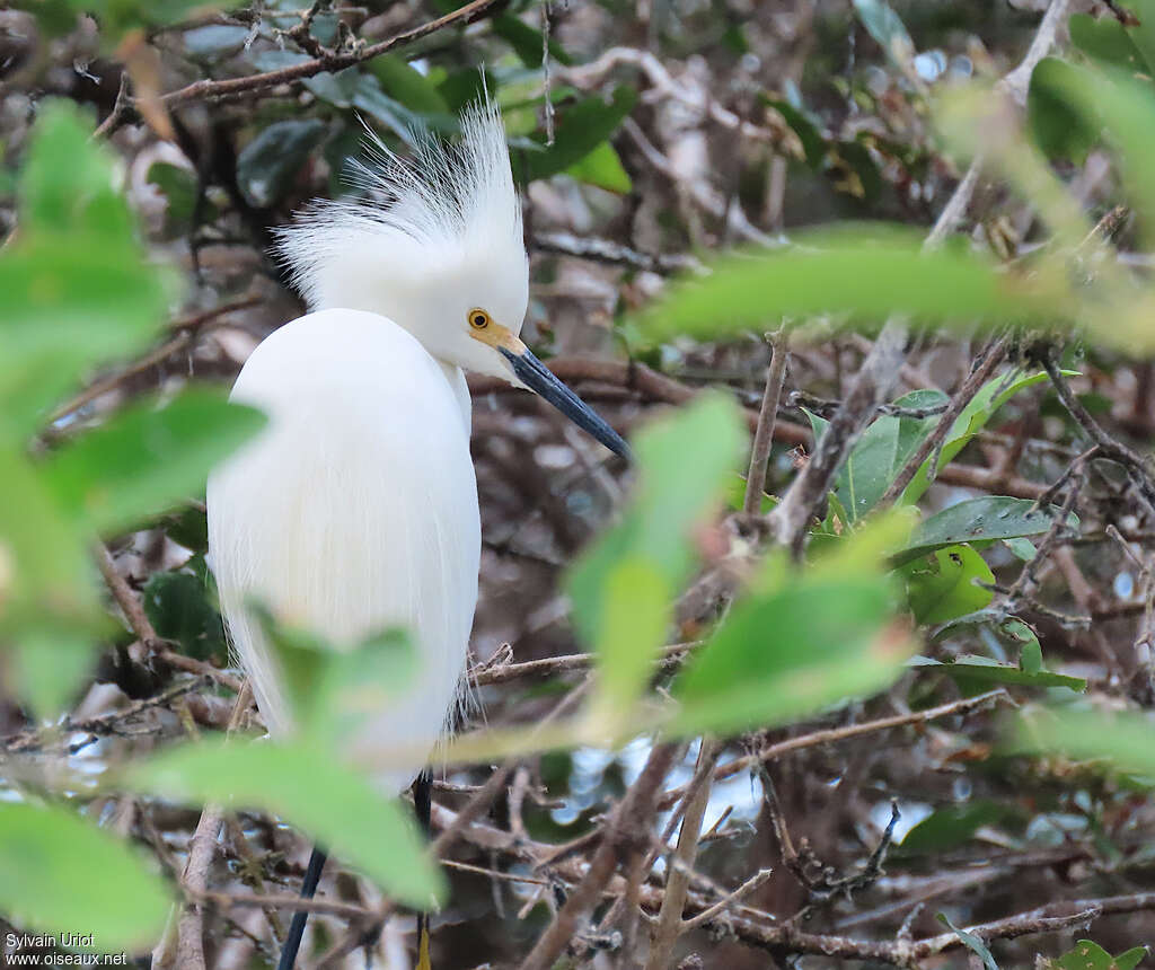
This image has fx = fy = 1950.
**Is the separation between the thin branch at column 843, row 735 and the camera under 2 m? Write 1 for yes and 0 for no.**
1

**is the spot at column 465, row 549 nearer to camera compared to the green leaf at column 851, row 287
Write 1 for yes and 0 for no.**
0

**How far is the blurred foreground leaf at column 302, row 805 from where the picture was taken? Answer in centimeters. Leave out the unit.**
48.9

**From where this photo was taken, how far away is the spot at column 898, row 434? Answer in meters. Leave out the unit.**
0.890

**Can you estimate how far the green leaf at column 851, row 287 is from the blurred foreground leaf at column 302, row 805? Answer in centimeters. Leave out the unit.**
18.7

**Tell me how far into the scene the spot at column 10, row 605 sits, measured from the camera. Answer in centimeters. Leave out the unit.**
49.7

